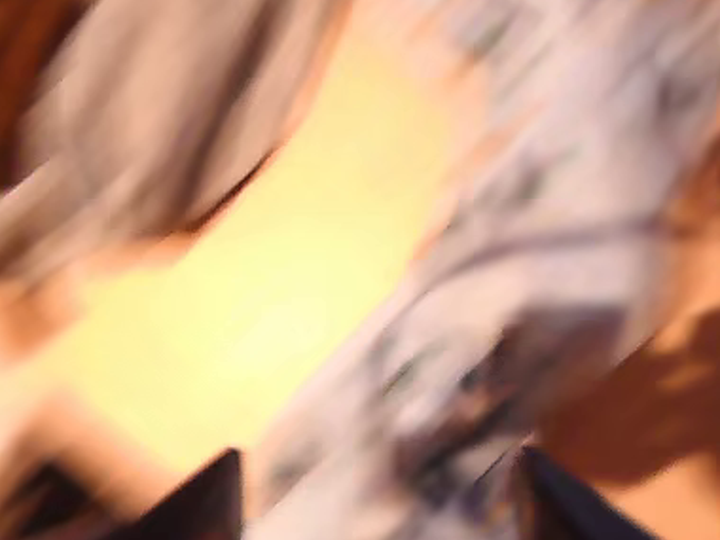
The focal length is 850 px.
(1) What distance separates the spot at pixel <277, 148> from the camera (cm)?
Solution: 30.1
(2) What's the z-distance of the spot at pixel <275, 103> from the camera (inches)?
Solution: 11.6
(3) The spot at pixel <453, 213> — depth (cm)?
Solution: 29.0
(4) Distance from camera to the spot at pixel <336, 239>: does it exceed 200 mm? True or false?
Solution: True
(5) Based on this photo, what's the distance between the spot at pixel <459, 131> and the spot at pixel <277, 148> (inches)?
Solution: 2.5
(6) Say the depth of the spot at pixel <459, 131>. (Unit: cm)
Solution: 29.0
